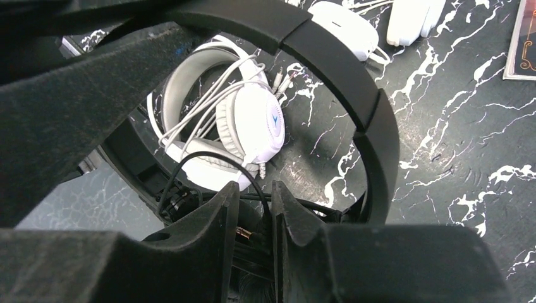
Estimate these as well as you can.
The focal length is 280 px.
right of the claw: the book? yes
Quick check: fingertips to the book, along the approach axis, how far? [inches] 6.8 inches
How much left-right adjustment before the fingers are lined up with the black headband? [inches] right 0.3 inches
